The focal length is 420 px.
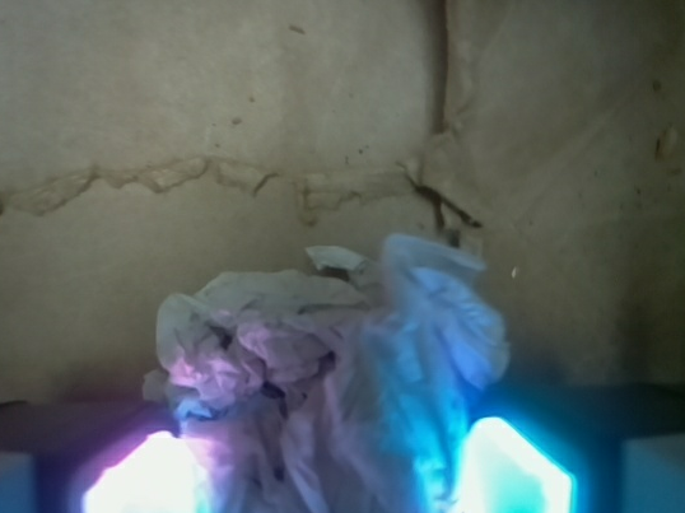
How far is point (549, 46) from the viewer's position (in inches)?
3.04

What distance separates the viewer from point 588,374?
81 mm

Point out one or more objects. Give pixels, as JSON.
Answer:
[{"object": "white paper", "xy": [329, 402]}]

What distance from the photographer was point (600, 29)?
7.9cm

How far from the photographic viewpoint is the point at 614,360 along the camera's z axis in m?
0.08

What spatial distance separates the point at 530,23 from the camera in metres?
0.08
